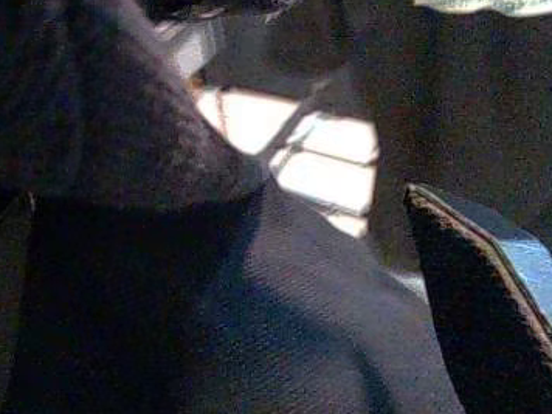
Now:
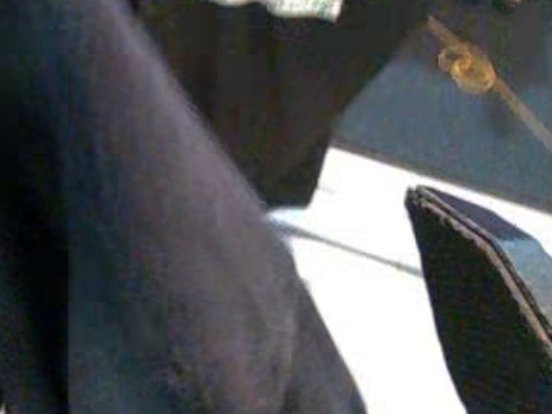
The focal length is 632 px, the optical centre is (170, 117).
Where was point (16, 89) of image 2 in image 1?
moved
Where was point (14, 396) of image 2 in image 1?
on the gripper
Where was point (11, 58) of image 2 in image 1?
moved
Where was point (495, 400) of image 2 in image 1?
on the gripper
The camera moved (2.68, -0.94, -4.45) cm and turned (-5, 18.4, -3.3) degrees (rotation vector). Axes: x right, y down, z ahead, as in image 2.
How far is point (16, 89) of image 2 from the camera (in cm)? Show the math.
In image 1: it moved, so can't triangulate
Estimated depth ≈ 6.5 cm
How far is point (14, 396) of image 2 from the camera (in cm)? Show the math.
In image 1: it moves with the camera, so can't triangulate
Estimated depth ≈ 7.7 cm
